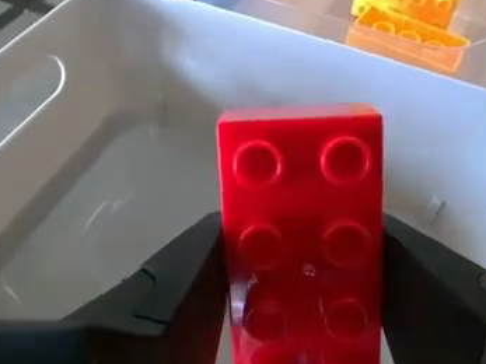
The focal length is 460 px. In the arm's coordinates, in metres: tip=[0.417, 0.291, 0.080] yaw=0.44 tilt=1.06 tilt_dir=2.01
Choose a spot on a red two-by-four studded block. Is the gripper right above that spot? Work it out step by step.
Red two-by-four studded block: at (301, 182)
Going straight down, the gripper lands at: (304, 235)
Gap right in the image ~ -0.002 m
Gap up in the image ~ -0.005 m (measured in the arm's xy plane; from this camera angle, the point appears above the landing spot)
Image right, in the arm's axes = (cos(yaw), sin(yaw)) = (cos(0.44), sin(0.44)) = (0.905, 0.426)
Image up, in the arm's axes = (-sin(yaw), cos(yaw)) = (-0.426, 0.905)
Move = gap right * image right + gap up * image up = -0.002 * (0.905, 0.426) + (-0.005) * (-0.426, 0.905) = (0.000, -0.005) m
Target = tip + move = (0.417, 0.291) + (0.000, -0.005) = (0.417, 0.286) m
Distance to move = sqrt(0.000**2 + (-0.005)**2) = 0.005 m
Lined up (within 0.02 m)? 0.005 < 0.02, so yes
